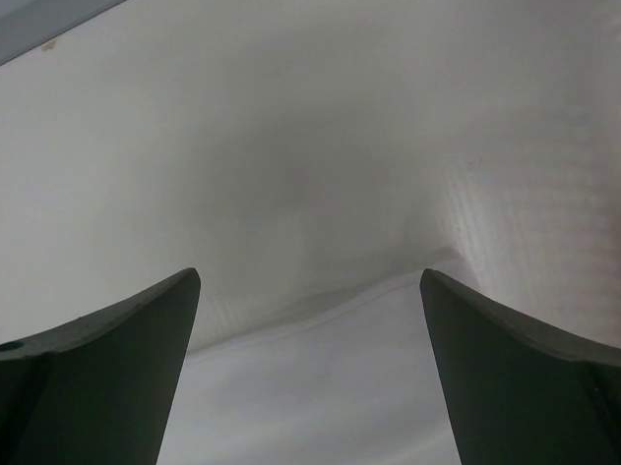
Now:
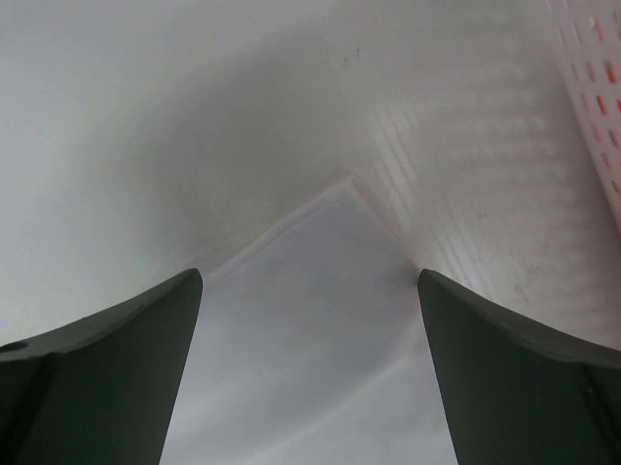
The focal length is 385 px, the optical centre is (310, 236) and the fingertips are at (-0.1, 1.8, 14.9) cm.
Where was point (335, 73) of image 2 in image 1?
[458, 172]
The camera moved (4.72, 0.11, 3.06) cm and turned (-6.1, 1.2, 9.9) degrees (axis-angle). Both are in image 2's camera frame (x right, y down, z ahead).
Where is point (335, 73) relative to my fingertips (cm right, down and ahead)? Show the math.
Same point in image 1: (458, 172)
Lens distortion: small
Corrected for the turn = (458, 172) rotated by (6.1, -1.2, -9.9) degrees = (436, 105)
Parallax in x = 436 - 335 = 101 px
Pixels from centre = 436 - 310 = 126 px
Depth = (focal length * move right - pixels from centre * move ahead) / parallax = (385 * 4.72 - 126 * 3.06) / 101 = (1817.2 - 385.56) / 101 = 1431.64 / 101 = 14.2 cm
Right of the camera = (x - centre x) * depth / focal length = (335 - 310) * 14.2 / 385 = 0.9 cm
Down from the camera = (y - centre y) * depth / focal length = (73 - 236) * 14.2 / 385 = -6.0 cm
From the fingertips = (right, down, depth) - fingertips = (0.9, -6.0, 14.2) - (-0.1, 1.8, 14.9) = (1.0, -7.8, -0.7) cm
Is that point where the fingertips would close? no
